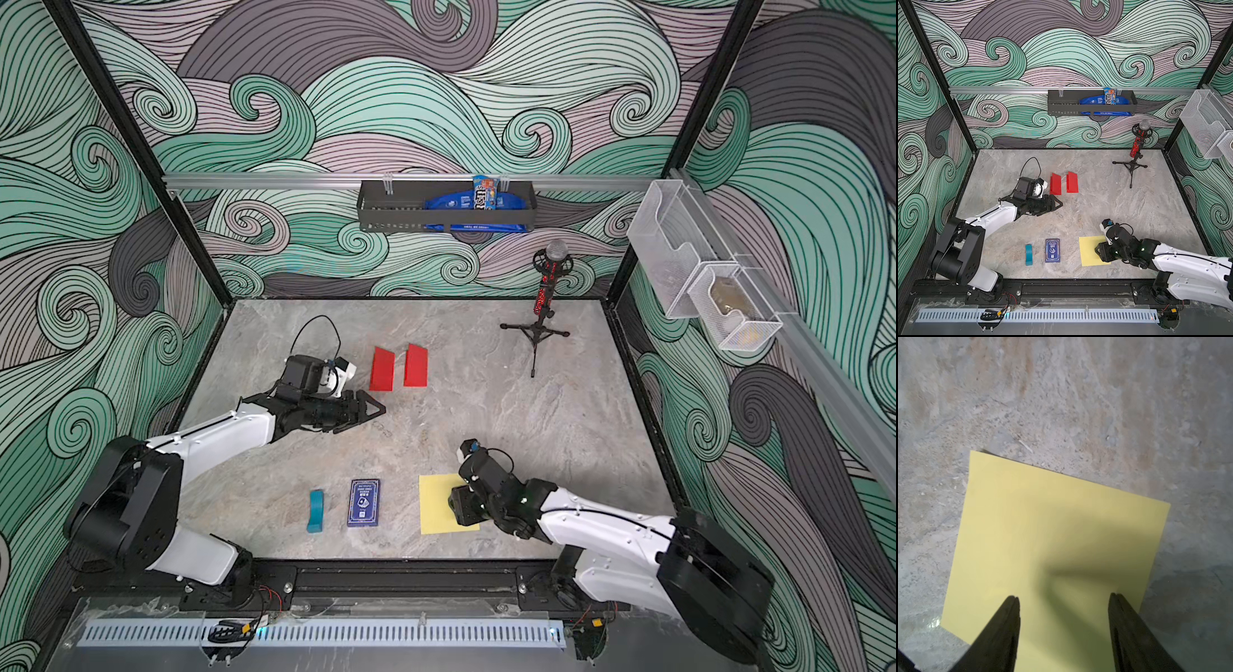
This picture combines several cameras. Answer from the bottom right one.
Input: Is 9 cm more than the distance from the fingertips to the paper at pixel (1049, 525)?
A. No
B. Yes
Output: B. Yes
